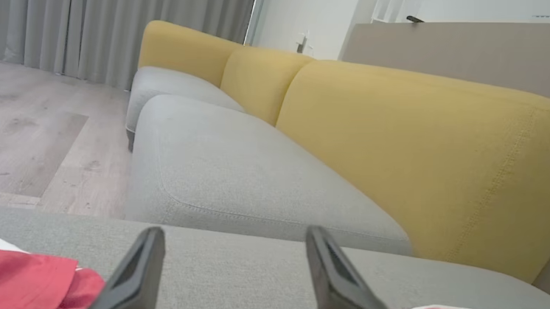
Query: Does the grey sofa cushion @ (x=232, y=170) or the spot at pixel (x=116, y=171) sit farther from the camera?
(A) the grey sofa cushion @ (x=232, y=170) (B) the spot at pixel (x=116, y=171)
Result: (B)
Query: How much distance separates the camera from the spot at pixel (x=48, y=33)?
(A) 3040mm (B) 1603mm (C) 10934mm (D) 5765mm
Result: (A)
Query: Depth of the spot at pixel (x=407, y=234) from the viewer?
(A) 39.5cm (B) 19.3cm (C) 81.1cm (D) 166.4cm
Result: (C)
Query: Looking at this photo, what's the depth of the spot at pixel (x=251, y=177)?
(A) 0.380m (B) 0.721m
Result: (B)
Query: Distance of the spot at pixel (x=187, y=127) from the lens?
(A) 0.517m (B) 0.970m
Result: (B)
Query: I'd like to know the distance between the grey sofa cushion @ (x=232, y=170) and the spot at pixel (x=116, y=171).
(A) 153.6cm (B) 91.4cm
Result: (B)
